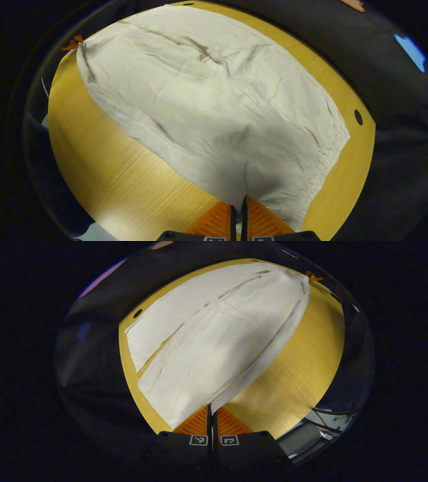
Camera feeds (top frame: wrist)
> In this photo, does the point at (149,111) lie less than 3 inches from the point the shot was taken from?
nope
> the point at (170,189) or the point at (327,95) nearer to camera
the point at (170,189)
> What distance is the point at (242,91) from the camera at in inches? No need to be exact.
8 inches
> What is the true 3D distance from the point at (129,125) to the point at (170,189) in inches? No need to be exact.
4 inches
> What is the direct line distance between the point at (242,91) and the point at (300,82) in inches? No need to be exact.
6 inches
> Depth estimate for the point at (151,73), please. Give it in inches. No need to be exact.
8 inches
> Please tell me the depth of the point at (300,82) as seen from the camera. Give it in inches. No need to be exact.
10 inches
